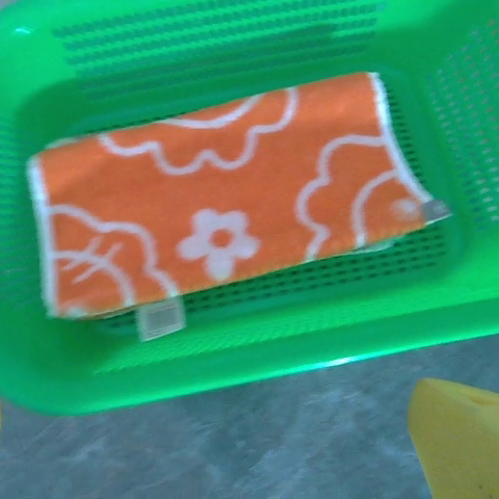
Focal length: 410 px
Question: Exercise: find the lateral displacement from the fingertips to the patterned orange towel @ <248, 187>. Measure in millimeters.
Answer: right: 30 mm

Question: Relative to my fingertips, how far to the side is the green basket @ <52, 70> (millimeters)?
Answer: left: 114 mm

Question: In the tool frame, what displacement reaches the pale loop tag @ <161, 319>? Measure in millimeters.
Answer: left: 28 mm, down: 88 mm, forward: 150 mm

